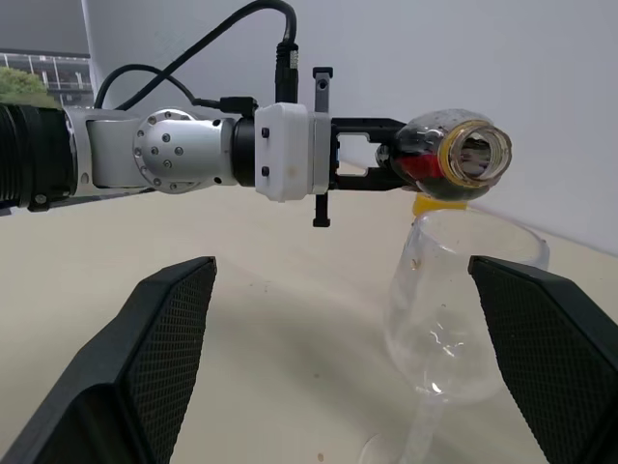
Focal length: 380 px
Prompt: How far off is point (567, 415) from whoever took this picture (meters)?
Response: 0.066 meters.

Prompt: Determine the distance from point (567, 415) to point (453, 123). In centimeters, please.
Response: 15.5 centimeters.

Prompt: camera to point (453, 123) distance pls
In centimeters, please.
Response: 19.1 centimeters.

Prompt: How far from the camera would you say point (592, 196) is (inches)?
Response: 21.9 inches.

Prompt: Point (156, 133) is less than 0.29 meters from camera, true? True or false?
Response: True.

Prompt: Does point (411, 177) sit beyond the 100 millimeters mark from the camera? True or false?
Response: True.

